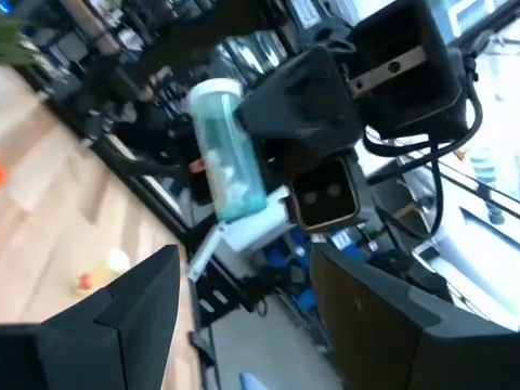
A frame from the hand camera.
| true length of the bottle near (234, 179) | 66 millimetres |
